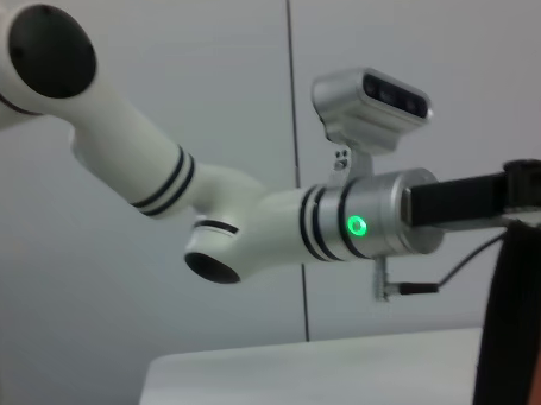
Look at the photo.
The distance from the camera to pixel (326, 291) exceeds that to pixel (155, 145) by 35.3 cm.
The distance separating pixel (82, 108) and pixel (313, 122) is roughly 40.7 cm.
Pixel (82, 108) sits 47.0 cm from the camera.
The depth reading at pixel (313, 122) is 83.7 cm.
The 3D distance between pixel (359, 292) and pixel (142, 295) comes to 26.3 cm.
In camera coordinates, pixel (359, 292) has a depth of 87.0 cm.
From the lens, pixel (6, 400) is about 87.1 cm away.
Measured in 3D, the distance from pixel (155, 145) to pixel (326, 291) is 41.2 cm.
